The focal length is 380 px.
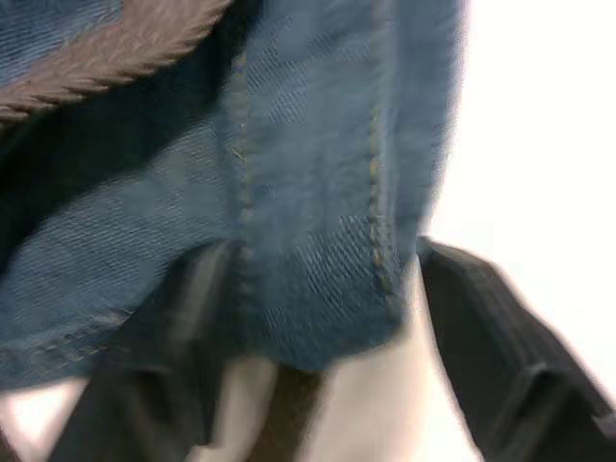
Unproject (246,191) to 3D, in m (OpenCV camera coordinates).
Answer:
(-0.016, -0.010, 0.099)

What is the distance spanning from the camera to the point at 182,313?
6.5cm

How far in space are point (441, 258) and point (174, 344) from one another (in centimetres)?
5.6

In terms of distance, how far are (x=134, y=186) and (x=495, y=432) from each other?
0.101 m

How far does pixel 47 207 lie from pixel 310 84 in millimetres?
78

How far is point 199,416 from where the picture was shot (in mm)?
66

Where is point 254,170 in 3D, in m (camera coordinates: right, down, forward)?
(-0.014, -0.016, 0.100)

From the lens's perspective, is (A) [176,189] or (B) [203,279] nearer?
(B) [203,279]

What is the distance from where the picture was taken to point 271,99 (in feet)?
0.341

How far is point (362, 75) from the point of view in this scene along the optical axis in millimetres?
101

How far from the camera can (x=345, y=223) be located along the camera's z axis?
0.088 meters

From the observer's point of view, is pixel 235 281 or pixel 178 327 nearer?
pixel 178 327

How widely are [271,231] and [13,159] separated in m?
0.068

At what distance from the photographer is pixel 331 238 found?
8.8cm

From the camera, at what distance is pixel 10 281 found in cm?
9.7

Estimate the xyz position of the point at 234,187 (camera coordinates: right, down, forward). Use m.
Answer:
(-0.020, -0.012, 0.101)

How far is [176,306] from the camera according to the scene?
67 millimetres

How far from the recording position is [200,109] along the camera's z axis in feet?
0.358

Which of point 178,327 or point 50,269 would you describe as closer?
point 178,327

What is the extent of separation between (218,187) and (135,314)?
0.149ft

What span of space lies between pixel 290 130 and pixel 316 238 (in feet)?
0.101
